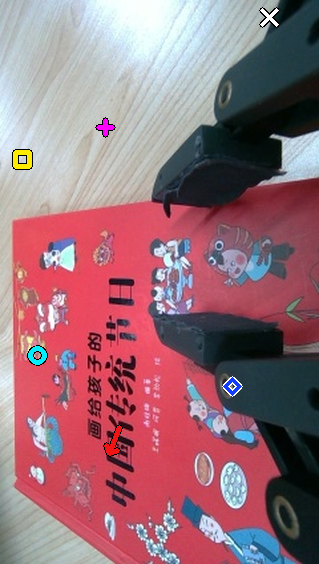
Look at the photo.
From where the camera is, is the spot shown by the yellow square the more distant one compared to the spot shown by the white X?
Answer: Yes.
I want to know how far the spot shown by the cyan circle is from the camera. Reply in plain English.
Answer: Estimated at 170 mm.
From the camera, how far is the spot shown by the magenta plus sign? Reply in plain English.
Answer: Its depth is about 151 mm.
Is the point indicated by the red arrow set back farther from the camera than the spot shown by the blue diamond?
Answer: Yes.
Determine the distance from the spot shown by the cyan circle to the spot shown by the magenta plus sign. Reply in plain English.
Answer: 134 mm
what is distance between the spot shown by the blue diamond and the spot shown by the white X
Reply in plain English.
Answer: I get 131 mm.
